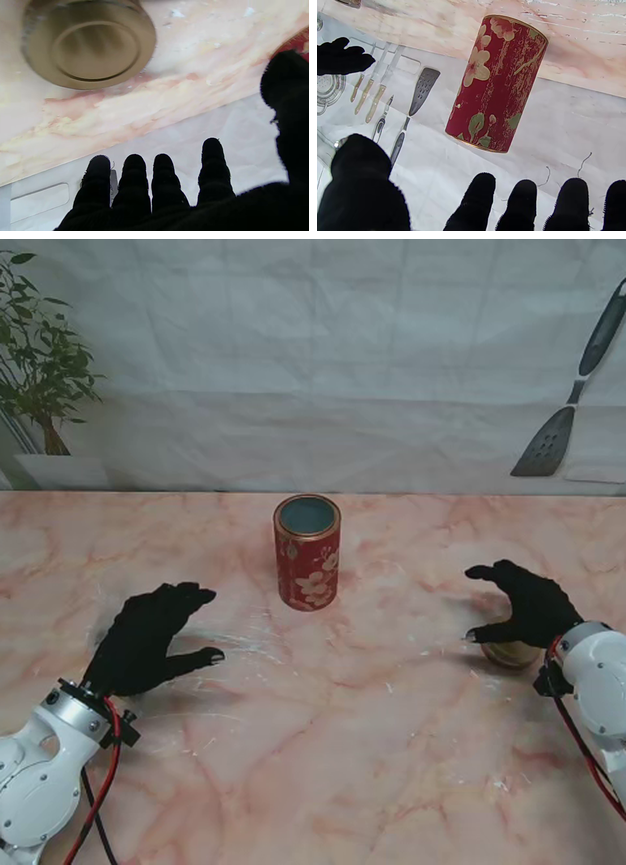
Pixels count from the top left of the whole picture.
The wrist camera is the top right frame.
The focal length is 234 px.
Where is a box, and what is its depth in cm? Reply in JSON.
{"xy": [495, 84], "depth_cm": 30.1}
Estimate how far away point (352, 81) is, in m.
0.955
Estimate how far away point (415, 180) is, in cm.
70.3
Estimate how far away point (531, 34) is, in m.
0.299
